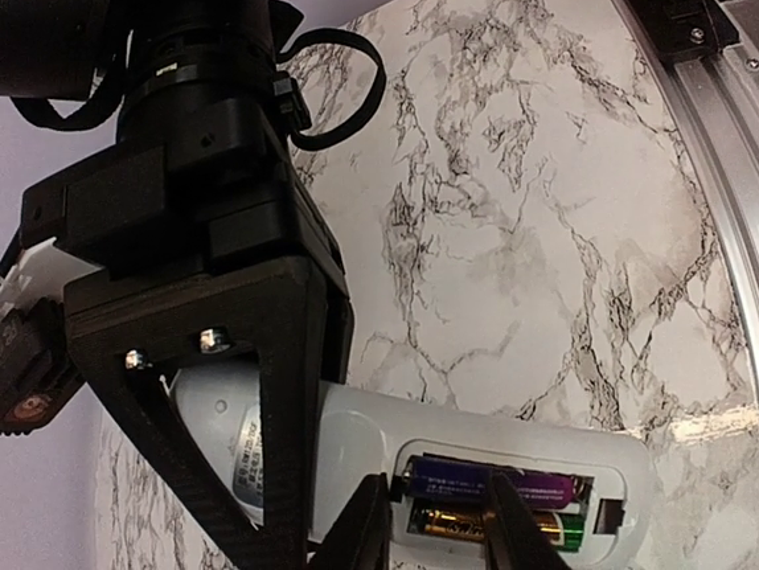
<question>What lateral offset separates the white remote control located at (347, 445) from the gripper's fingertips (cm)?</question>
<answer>left 2.2cm</answer>
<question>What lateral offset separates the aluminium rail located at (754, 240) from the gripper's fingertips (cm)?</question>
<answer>right 18.3cm</answer>
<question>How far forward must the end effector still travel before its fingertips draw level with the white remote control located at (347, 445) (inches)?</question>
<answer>0.4in</answer>
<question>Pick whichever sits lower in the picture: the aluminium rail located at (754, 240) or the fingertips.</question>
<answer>the fingertips</answer>
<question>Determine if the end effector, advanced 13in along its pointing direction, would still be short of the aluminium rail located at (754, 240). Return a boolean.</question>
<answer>false</answer>
